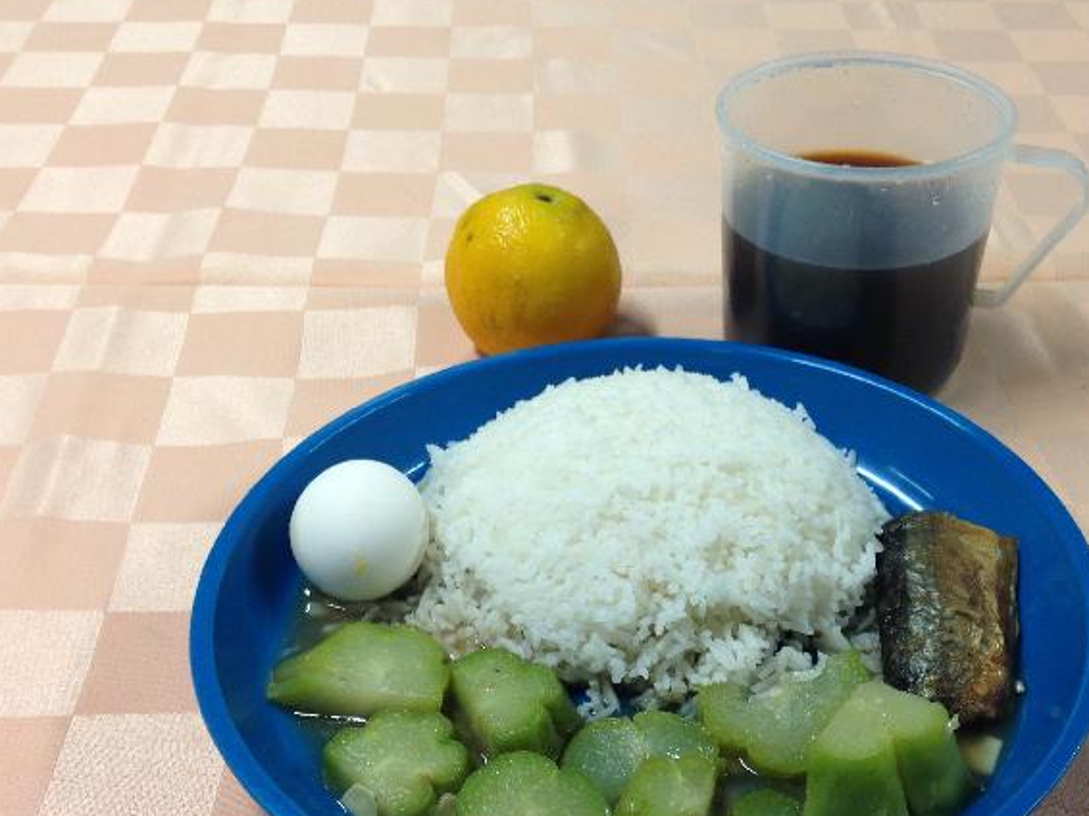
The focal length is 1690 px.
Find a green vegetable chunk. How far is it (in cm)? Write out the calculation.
Pixel: (364, 672)
Edge pixels: (270, 682), (445, 664)
Size in the image = √((445 - 270)² + (682 - 664)²) = 176 px
Actual size ≈ 4.8 cm
Depth = focal length × actual size / size in the image = 1690 × 4.8 / 176 = 46.1 cm
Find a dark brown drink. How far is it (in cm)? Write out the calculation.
Pixel: (855, 301)
Edge pixels: (726, 280), (968, 322)
Size in the image = √((968 - 726)² + (322 - 280)²) = 246 px
Actual size ≈ 8.1 cm
Depth = focal length × actual size / size in the image = 1690 × 8.1 / 246 = 55.6 cm
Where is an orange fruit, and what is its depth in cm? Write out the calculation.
Pixel: (531, 270)
Edge pixels: (447, 270), (620, 270)
Size in the image = 620 - 447 = 173 px
Actual size ≈ 5.8 cm
Depth = focal length × actual size / size in the image = 1690 × 5.8 / 173 = 56.7 cm
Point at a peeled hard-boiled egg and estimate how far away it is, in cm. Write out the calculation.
Pixel: (358, 530)
Edge pixels: (328, 593), (391, 466)
Size in the image = √((391 - 328)² + (593 - 466)²) = 142 px
Actual size ≈ 4.1 cm
Depth = focal length × actual size / size in the image = 1690 × 4.1 / 142 = 48.8 cm
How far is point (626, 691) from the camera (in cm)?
48.4
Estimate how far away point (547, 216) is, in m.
0.56
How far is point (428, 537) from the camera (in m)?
0.51
